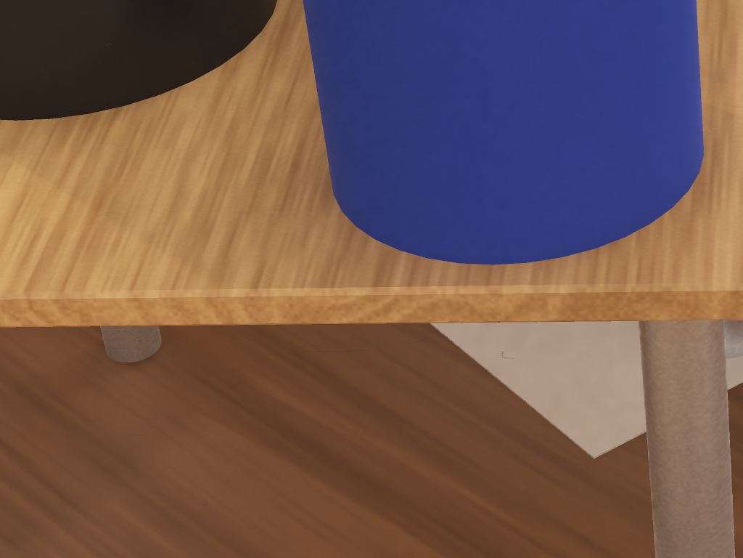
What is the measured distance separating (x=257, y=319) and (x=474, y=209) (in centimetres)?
4.5

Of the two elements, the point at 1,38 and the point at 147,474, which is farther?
the point at 147,474

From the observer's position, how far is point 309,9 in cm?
41.0

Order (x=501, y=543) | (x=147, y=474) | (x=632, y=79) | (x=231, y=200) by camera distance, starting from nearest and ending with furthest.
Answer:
(x=632, y=79), (x=231, y=200), (x=501, y=543), (x=147, y=474)

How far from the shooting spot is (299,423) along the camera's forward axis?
0.607 meters

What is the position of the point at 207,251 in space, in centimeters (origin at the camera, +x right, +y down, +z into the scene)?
(-3.0, -0.5, 42.7)

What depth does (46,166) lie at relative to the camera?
46.0cm

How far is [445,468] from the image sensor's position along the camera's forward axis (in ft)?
1.916

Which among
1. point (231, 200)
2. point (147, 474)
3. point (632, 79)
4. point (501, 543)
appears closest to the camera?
point (632, 79)

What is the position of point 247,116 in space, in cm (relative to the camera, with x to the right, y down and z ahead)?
(-2.5, -3.3, 46.6)

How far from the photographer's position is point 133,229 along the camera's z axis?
0.437 metres

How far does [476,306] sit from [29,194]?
98 mm

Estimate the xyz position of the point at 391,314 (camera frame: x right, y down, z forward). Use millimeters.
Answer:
(4, 6, 413)

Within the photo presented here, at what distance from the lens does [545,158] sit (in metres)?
0.400

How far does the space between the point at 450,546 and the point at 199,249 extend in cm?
15.8

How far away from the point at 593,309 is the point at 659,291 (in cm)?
1.2

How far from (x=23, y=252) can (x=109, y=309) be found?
0.024 m

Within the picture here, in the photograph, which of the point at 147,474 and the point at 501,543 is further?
the point at 147,474

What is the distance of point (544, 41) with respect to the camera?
0.387 m

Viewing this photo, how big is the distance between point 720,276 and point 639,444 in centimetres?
18.7

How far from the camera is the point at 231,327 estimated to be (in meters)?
0.646

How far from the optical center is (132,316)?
1.385ft
